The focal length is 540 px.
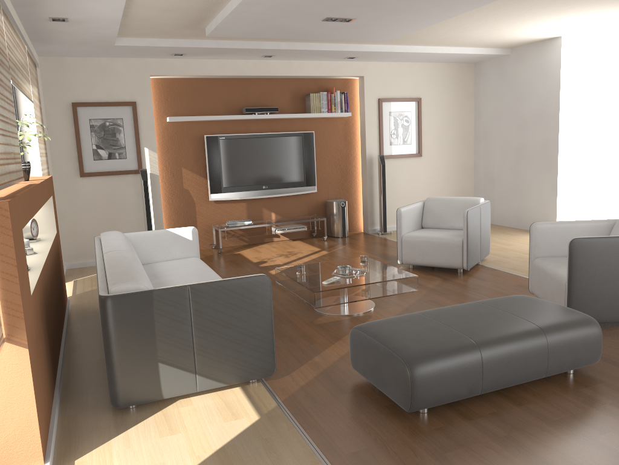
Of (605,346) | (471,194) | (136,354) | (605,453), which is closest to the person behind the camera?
(605,453)

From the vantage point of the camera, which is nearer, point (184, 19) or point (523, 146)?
point (184, 19)

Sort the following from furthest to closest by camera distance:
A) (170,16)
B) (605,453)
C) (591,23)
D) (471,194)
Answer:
(471,194) > (591,23) > (170,16) > (605,453)

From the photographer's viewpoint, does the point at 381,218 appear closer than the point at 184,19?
No

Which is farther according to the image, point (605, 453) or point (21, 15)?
point (21, 15)

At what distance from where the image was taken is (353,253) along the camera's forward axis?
21.9 ft

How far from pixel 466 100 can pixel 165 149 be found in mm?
4718

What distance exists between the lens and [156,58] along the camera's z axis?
21.9ft

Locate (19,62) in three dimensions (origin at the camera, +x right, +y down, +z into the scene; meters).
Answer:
(-2.11, -1.23, 3.89)

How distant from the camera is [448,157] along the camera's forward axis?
851 centimetres

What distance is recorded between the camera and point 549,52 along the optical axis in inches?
280

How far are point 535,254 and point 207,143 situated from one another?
4.50 meters

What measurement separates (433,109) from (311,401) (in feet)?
20.9

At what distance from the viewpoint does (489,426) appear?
101 inches

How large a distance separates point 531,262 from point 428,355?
86.0 inches

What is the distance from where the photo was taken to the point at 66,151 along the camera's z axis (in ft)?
21.1

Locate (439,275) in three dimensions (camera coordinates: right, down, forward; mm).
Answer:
(1312, 437, 5424)

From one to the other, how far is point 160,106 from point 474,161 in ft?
16.2

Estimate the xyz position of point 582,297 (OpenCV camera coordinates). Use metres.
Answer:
(1.88, 0.45, 3.70)

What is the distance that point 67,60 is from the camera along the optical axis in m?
6.30

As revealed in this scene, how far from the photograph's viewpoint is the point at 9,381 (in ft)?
7.26

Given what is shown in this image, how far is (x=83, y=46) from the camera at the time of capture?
5718mm

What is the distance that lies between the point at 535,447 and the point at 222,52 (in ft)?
18.2
